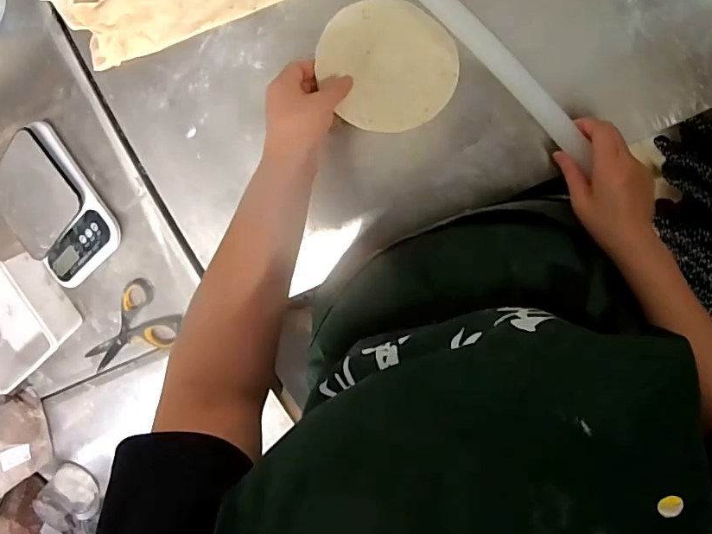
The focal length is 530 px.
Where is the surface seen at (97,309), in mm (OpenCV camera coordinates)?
(-359, 59, 677)

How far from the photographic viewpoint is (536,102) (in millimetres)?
445

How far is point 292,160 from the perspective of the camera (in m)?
0.425

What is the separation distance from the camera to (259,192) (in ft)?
1.359

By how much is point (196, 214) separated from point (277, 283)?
0.739 ft

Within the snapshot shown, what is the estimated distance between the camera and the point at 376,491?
0.714 feet

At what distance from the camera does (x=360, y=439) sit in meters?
0.249

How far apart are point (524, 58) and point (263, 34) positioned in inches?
10.29

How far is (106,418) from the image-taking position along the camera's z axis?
2.483 feet

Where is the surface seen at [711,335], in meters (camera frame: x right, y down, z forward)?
(0.297, 0.055, 0.366)

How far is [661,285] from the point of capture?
390mm

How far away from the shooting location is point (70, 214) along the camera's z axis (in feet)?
1.922

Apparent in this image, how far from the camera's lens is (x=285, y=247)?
420 mm

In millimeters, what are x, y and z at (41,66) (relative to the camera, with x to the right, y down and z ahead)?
(-391, -256, 548)

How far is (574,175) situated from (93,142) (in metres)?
0.538
